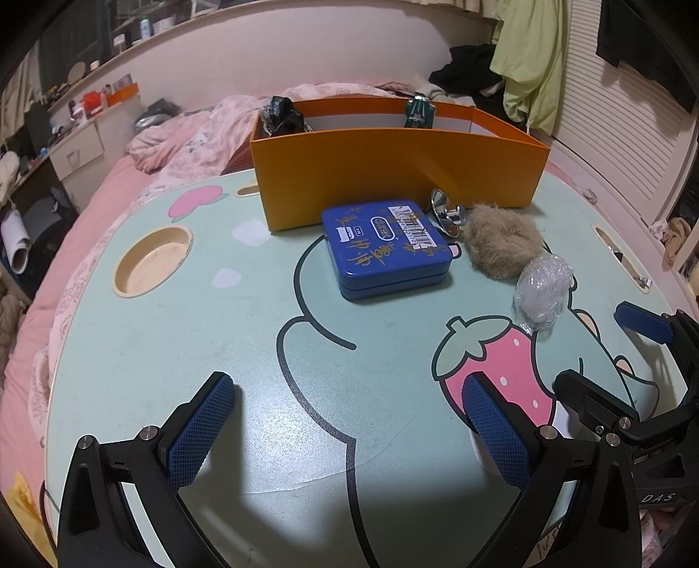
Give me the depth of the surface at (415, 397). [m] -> It's about 0.112 m away.
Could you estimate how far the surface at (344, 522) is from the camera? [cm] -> I'd estimate 7.8 cm.
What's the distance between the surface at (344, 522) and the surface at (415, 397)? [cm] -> Looks like 6.5 cm.
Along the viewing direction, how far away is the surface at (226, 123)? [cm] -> About 52.5 cm.
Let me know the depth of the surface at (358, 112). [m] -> The depth is 0.225 m.
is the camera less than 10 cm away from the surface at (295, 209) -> No.
